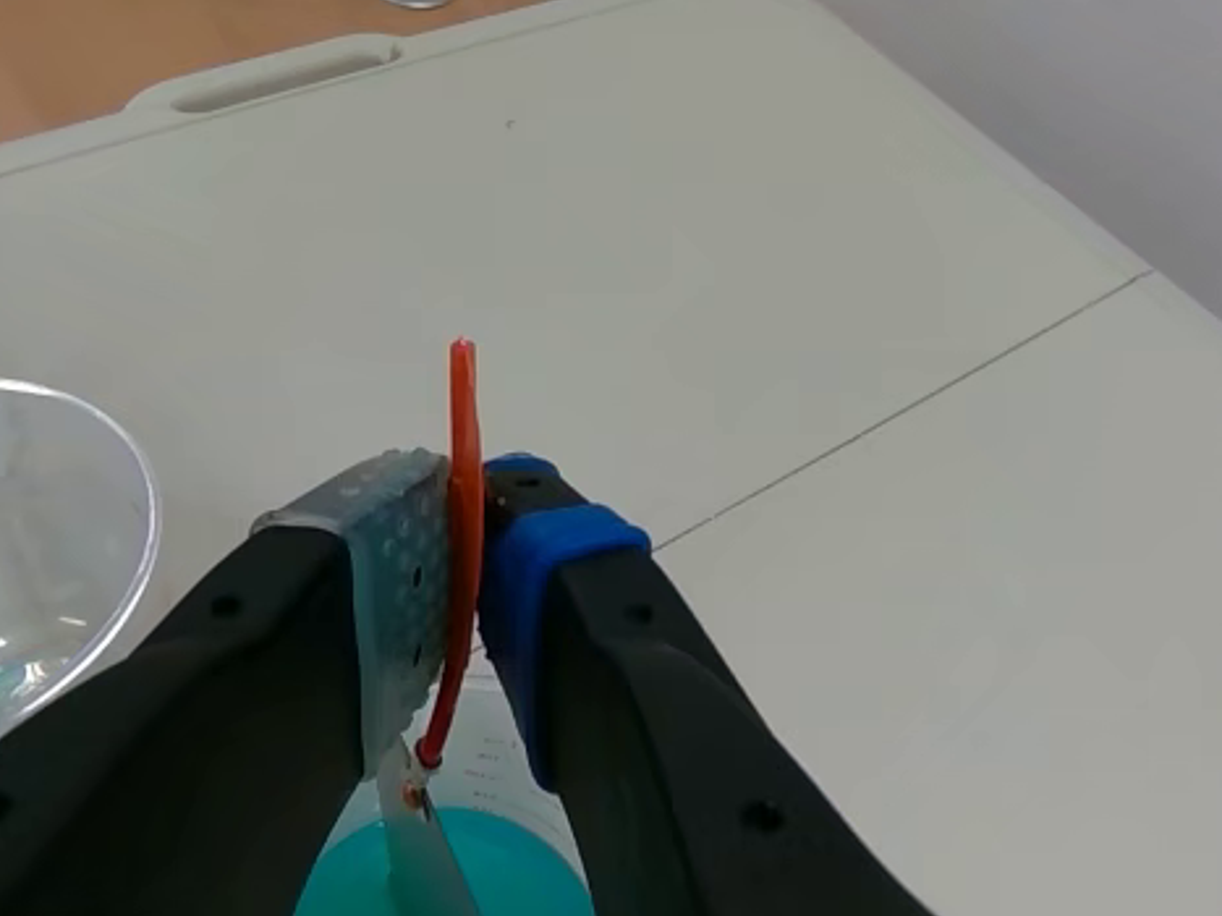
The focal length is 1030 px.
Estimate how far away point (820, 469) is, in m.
0.35
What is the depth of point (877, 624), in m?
0.32
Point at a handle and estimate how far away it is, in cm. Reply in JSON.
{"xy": [213, 90], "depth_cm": 43.5}
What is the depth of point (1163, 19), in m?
0.50
